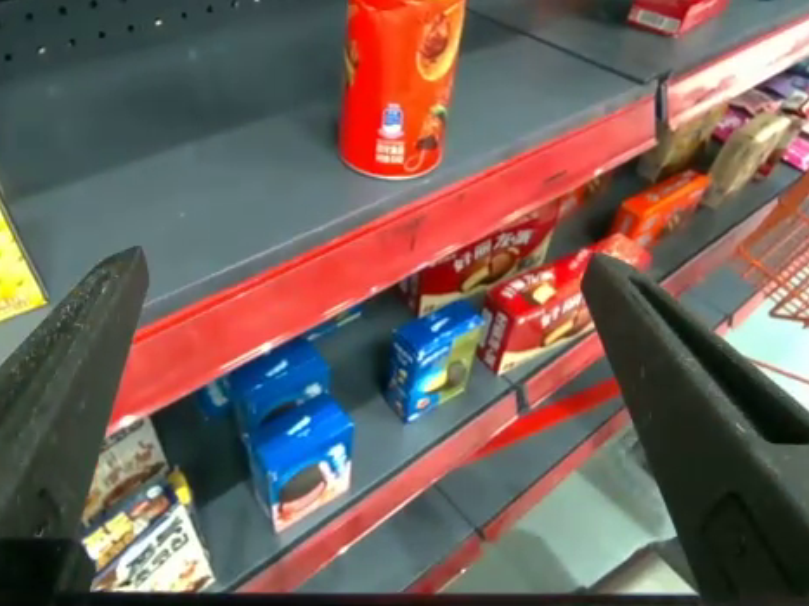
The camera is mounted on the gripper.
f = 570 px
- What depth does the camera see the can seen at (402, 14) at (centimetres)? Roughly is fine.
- Approx. 27 cm
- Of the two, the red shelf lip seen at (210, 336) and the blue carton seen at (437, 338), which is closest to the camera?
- The red shelf lip
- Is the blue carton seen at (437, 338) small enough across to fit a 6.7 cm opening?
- Nope
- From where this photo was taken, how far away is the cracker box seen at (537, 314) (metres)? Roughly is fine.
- Approx. 0.68 m
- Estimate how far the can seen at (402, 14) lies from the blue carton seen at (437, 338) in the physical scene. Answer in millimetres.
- Approx. 394 mm
